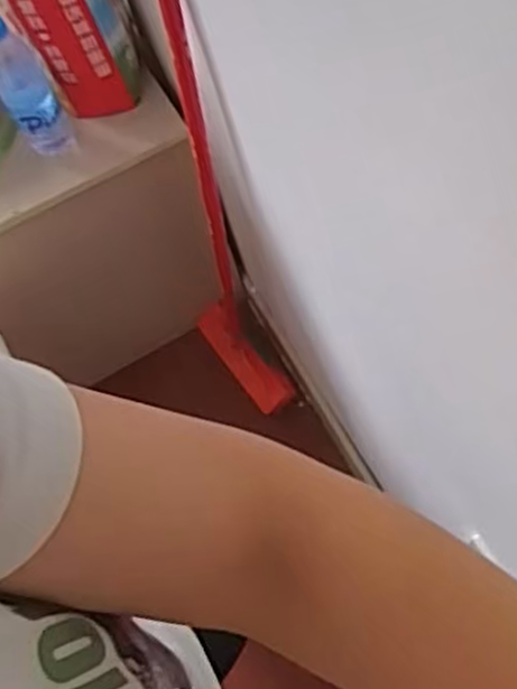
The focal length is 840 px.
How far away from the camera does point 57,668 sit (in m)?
0.295

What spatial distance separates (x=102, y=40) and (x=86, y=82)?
7.4 cm

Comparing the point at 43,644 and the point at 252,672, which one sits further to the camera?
the point at 252,672

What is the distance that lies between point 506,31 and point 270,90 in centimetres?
32.1

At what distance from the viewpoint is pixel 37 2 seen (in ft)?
3.465

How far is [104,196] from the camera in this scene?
124.5cm

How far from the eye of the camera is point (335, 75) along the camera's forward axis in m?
0.867

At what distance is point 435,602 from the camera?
328 mm

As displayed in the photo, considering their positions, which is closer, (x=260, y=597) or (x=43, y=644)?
(x=43, y=644)

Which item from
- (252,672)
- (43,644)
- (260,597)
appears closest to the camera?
(43,644)

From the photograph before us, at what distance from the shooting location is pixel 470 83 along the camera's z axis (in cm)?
76.3

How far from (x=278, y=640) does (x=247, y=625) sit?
1.4 centimetres

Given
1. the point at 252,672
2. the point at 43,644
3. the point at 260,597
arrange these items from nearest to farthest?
1. the point at 43,644
2. the point at 260,597
3. the point at 252,672

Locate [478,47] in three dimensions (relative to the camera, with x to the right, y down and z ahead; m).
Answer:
(0.194, -0.262, 0.719)

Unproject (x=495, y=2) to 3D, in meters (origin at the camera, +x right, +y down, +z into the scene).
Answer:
(0.193, -0.278, 0.661)

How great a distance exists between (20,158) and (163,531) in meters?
0.994

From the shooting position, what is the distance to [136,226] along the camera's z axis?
1275mm

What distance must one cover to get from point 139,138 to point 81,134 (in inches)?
3.22

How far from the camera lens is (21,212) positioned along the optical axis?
1204 millimetres

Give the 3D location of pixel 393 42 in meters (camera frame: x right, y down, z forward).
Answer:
(0.134, -0.299, 0.816)

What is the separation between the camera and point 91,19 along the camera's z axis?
42.64 inches

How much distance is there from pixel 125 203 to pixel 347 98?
18.75 inches
